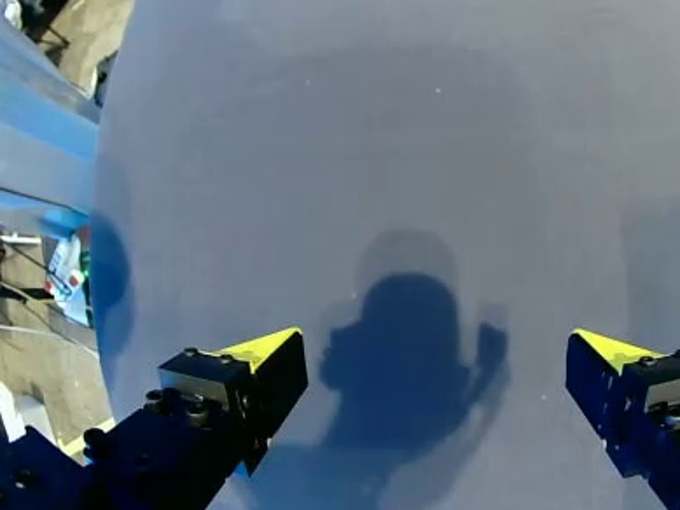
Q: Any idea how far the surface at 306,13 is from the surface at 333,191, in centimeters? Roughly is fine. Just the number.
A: 17
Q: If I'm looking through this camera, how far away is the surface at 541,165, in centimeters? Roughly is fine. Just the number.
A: 24
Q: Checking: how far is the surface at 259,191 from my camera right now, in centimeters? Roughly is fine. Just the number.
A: 29
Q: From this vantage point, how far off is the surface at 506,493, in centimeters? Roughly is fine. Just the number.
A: 24
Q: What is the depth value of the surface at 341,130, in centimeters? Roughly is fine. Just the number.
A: 27
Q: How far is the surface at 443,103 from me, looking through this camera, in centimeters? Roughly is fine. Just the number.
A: 26
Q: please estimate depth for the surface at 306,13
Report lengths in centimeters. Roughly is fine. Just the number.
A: 29
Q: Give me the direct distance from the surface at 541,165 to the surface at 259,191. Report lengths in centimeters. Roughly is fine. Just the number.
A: 22
